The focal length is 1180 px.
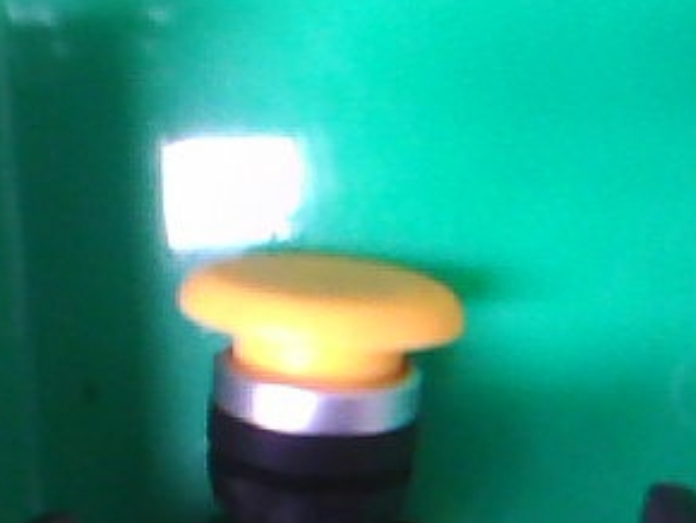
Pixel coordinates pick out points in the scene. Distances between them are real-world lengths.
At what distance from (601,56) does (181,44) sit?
6.3 cm

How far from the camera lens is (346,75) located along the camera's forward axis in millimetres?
178

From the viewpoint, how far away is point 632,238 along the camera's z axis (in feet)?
0.584

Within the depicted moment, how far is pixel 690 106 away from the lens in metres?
0.176

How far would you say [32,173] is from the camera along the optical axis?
0.594 ft

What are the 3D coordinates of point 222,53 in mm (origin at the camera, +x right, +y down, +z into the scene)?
(-19, -31, 178)

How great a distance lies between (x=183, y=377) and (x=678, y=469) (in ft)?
0.254

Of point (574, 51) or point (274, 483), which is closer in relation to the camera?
point (274, 483)

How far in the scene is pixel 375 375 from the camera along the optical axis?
15.1 centimetres

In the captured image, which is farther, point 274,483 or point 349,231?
point 349,231

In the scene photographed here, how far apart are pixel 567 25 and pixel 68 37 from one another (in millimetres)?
75

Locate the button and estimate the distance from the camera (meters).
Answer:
(313,445), 0.150 meters

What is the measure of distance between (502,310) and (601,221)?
2.0cm

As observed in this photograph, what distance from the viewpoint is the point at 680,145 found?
0.176 meters

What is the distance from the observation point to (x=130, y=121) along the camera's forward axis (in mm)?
180

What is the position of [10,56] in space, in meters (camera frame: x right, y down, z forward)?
(-0.051, -0.031, 0.179)

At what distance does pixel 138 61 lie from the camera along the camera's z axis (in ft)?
0.586
